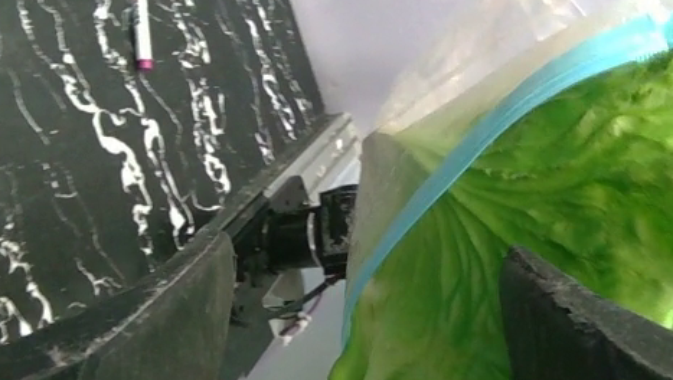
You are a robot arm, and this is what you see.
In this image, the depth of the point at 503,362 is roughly 128 mm.
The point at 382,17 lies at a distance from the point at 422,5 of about 55 mm.
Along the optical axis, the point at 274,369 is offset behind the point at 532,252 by 520 mm.
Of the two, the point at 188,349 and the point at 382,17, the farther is the point at 382,17.
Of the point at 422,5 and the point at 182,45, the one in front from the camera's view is the point at 182,45.
